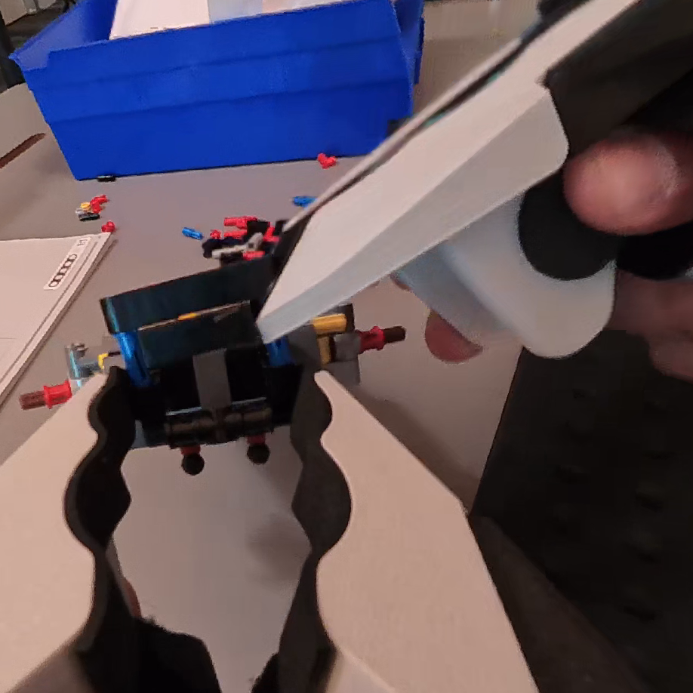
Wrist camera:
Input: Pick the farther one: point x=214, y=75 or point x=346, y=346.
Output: point x=214, y=75
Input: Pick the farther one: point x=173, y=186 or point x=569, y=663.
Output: point x=173, y=186
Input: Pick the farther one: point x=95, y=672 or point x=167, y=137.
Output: point x=167, y=137
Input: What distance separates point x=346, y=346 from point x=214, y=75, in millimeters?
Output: 371
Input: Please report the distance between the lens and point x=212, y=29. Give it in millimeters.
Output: 438
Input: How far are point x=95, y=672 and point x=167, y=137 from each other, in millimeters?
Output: 492
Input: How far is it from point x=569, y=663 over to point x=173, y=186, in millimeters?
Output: 486
